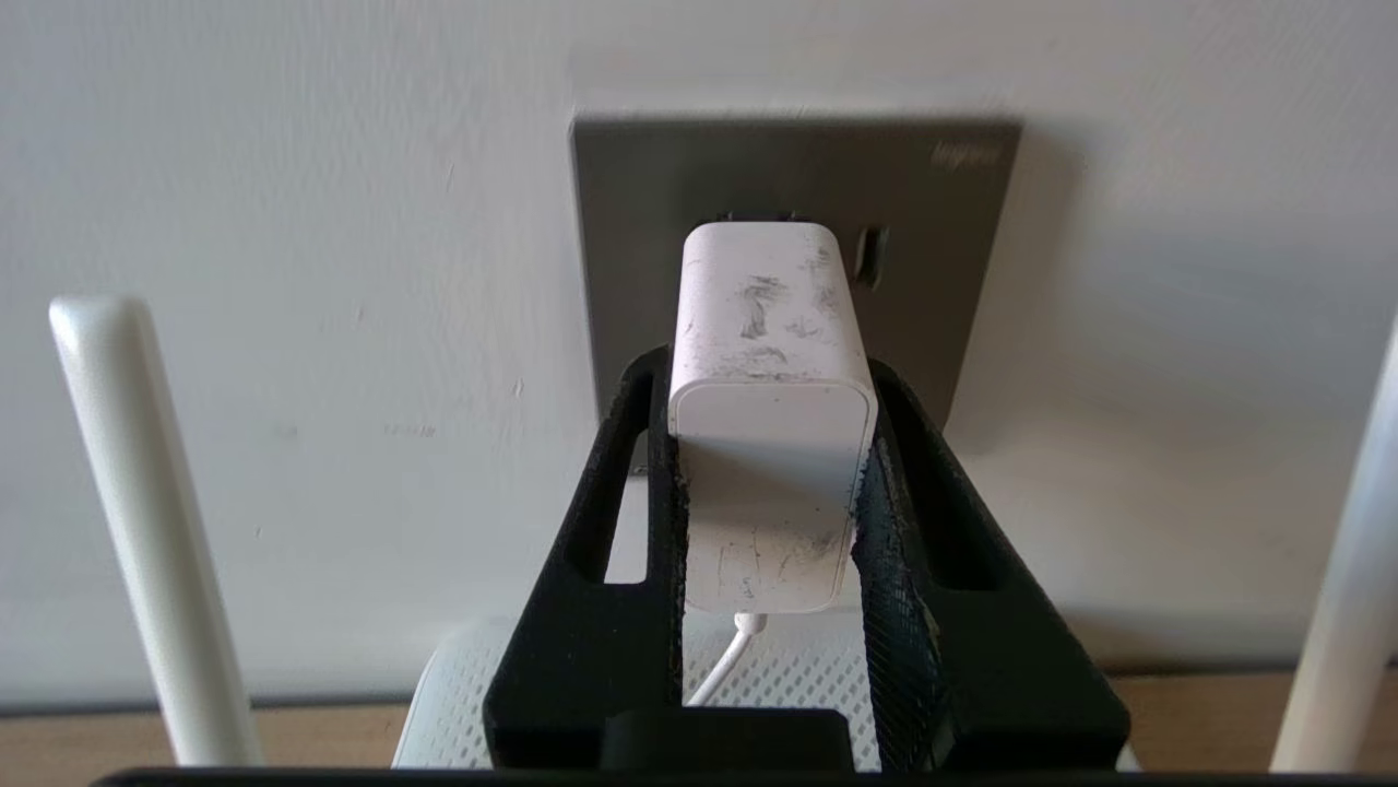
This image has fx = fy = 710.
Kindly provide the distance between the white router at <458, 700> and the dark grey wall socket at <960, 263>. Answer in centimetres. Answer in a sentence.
As the crow flies, the white router at <458, 700> to the dark grey wall socket at <960, 263> is 19.0cm.
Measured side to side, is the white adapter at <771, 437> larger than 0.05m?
No.
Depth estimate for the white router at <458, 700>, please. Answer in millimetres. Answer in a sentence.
The white router at <458, 700> appears at a camera distance of 216mm.
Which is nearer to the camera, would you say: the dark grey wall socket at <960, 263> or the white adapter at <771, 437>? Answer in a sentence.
From the camera's viewpoint, the closer of the dark grey wall socket at <960, 263> and the white adapter at <771, 437> is the white adapter.
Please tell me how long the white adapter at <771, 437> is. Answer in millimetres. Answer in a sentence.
A ruler laid along the white adapter at <771, 437> would read about 74mm.
